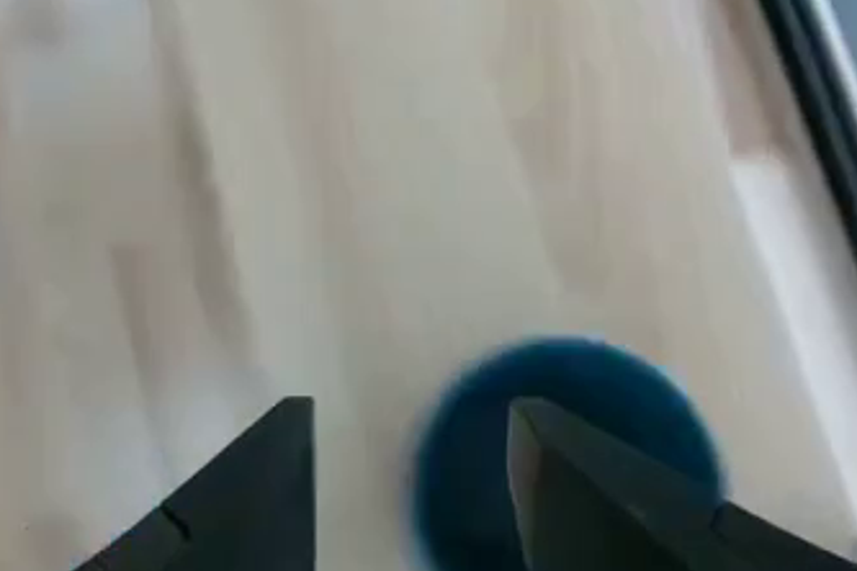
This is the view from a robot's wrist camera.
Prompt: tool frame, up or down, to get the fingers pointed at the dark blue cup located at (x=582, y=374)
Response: Down

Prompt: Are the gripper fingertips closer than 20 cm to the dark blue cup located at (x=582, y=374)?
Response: Yes

